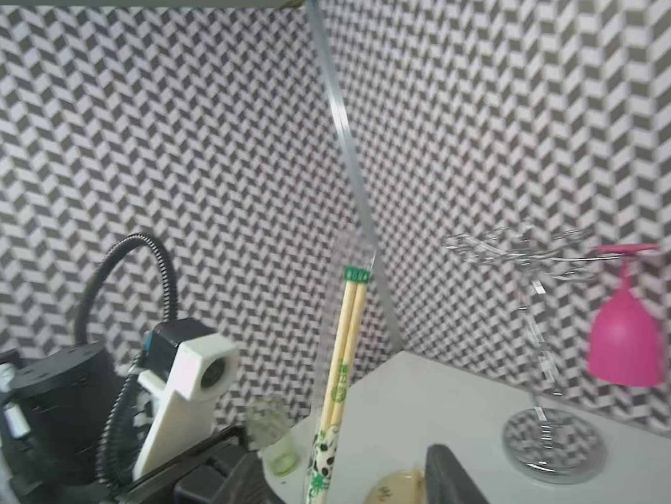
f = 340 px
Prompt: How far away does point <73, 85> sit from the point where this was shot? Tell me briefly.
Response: 62.6 cm from the camera.

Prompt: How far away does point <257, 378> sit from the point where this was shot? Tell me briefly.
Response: 82.2 cm from the camera.

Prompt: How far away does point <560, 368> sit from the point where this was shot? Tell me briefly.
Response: 63.0 cm from the camera.

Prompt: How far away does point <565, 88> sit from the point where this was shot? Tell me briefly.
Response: 50.4 cm from the camera.

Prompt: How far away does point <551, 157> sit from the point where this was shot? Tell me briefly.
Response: 54.4 cm from the camera.

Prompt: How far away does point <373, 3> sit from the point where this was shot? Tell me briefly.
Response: 73.4 cm from the camera.

